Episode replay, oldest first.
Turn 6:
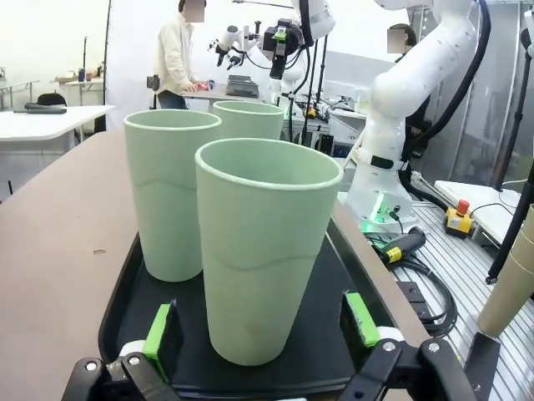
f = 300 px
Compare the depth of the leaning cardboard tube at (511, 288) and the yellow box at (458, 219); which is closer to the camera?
The leaning cardboard tube, it seems.
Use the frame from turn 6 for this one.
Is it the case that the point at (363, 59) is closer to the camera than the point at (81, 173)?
No
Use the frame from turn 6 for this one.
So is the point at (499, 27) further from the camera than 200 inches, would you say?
No
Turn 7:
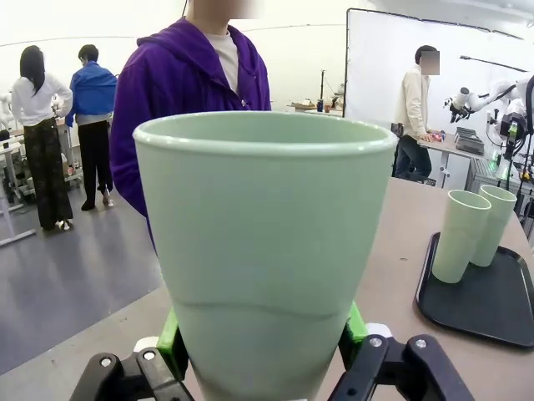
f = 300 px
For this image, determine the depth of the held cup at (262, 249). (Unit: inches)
It's roughly 2.5 inches from the lens.
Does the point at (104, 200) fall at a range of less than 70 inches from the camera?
No
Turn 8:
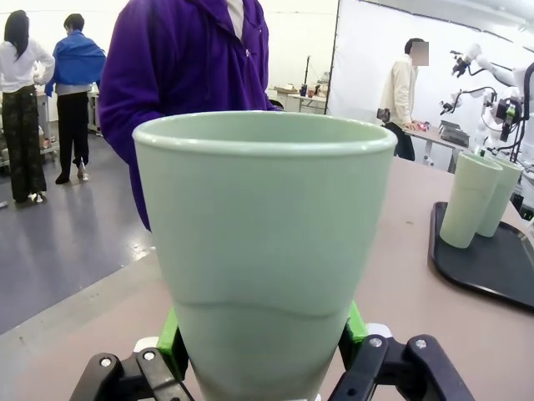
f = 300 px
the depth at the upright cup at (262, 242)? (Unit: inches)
Roughly 2.5 inches from the viewpoint.
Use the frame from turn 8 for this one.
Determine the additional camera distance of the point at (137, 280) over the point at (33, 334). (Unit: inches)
Roughly 21.1 inches farther from the camera.
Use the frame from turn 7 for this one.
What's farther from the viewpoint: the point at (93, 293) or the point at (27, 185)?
Looks like the point at (27, 185).
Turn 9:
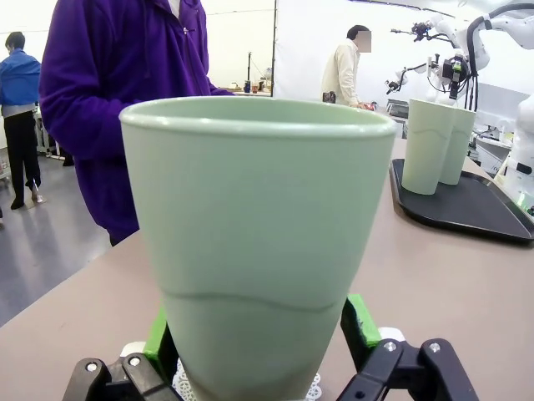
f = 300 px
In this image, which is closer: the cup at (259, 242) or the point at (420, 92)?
The cup at (259, 242) is closest.
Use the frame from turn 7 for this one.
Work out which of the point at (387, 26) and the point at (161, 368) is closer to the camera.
Closer: the point at (161, 368)
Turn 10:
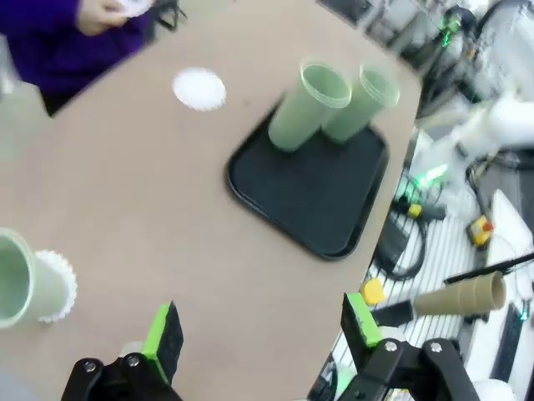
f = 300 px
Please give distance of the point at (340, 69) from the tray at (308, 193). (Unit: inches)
The distance is about 15.1 inches.
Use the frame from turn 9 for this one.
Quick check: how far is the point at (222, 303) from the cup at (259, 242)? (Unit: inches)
Estimated: 0.9 inches.
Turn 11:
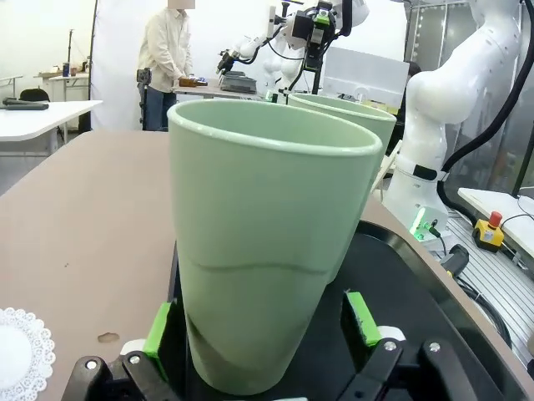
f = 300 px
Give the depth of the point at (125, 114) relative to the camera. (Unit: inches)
106.6 inches, roughly.
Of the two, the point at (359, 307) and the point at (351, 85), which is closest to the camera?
Should be the point at (359, 307).
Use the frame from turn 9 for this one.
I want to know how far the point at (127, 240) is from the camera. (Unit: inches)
Roughly 12.4 inches.
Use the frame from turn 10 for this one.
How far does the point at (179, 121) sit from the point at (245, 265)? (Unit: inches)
10.3 inches
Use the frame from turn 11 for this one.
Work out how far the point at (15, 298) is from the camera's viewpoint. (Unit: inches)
Somewhere near 7.2 inches.
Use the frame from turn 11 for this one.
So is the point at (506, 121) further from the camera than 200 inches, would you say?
No
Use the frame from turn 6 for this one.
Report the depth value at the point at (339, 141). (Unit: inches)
The camera is 102.8 inches from the point at (339, 141).
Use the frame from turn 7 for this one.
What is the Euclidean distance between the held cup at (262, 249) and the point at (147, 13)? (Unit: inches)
The distance is about 258.0 inches.
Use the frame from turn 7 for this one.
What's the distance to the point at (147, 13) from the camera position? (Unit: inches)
191.3 inches, roughly.
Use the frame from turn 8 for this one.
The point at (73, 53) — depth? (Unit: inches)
Depth: 83.2 inches.
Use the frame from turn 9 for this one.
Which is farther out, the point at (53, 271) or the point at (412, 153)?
That's the point at (53, 271).
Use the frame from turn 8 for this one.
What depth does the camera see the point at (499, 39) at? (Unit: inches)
Roughly 95.6 inches from the viewpoint.
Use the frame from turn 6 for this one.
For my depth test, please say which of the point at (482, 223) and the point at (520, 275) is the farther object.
The point at (482, 223), it's more distant.
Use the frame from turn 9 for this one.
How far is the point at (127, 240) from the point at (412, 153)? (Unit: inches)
About 17.7 inches.
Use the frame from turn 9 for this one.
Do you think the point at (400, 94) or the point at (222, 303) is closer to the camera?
The point at (222, 303).
